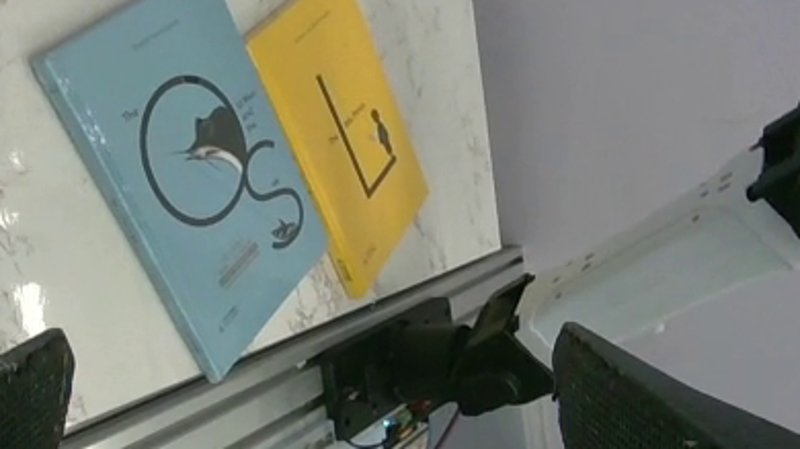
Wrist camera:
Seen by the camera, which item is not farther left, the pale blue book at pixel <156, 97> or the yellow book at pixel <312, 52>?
the yellow book
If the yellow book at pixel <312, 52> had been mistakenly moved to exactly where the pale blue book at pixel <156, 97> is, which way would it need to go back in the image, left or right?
right
